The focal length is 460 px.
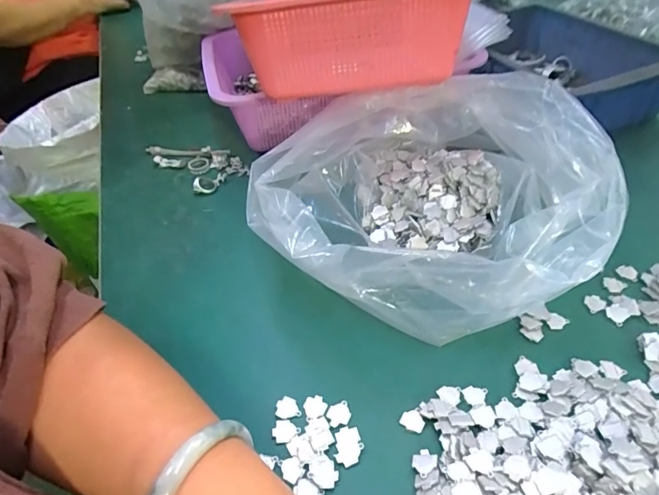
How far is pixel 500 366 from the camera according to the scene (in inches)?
12.18

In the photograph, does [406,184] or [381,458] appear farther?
[406,184]

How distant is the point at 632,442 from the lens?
0.25 metres

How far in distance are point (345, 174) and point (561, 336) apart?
21.9cm

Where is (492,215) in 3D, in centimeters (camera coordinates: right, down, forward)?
(13.3, -2.6, 37.5)

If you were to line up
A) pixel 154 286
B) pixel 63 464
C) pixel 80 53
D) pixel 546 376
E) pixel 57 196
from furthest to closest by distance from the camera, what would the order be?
pixel 80 53, pixel 57 196, pixel 154 286, pixel 546 376, pixel 63 464

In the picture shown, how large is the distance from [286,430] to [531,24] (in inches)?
25.25

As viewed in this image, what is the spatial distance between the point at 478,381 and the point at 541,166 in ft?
0.61

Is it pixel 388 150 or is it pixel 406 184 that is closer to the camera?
pixel 406 184

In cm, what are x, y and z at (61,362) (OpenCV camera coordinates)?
(-14.0, 6.0, 23.9)

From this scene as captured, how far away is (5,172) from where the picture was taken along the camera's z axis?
87.8 centimetres

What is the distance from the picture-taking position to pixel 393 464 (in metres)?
0.27

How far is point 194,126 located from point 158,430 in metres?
0.45

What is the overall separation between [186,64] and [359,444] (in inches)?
22.45

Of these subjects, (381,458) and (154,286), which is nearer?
(381,458)

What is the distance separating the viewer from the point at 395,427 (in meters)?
0.28

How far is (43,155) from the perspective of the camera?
2.418ft

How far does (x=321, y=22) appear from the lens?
1.356 ft

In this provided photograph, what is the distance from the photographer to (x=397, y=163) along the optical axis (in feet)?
1.41

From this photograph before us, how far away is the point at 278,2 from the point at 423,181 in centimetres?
18.1

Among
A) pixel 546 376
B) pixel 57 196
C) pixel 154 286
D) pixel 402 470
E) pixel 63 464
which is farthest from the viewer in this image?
pixel 57 196

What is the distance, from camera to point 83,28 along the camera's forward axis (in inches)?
36.59

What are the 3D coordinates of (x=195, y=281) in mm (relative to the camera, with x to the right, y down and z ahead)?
(-114, 29, 391)
